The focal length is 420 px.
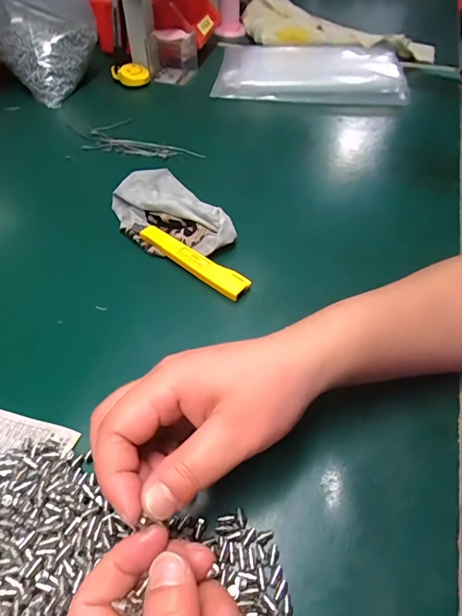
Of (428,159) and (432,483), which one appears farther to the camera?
(428,159)

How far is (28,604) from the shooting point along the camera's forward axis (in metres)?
0.20

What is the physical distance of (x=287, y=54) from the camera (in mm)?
618

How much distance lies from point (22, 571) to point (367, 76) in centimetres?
66.4

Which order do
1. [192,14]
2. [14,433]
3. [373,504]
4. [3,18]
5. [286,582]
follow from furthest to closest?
[192,14], [3,18], [14,433], [373,504], [286,582]

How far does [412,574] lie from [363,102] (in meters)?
0.55

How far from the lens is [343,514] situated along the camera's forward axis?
23.4 centimetres

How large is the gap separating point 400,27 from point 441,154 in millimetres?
1431

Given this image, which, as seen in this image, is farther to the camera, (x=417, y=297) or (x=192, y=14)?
(x=192, y=14)

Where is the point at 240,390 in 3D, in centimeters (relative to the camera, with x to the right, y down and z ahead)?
(0.5, 4.0, 20.0)

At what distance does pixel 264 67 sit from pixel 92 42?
244 millimetres

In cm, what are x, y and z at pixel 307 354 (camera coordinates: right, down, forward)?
(3.9, 2.4, 21.6)

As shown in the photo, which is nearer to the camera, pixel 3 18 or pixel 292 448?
pixel 292 448

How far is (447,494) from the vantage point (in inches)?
9.48

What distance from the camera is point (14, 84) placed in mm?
585

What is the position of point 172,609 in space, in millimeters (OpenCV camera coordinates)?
(-21, 108, 148)

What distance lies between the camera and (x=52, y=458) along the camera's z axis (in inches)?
9.88

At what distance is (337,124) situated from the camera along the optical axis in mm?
524

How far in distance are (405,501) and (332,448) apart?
1.90 inches

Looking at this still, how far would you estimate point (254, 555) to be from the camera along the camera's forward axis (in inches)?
8.67

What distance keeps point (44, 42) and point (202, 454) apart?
604 mm

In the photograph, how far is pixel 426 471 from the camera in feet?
0.82

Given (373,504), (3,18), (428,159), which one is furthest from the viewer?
(3,18)
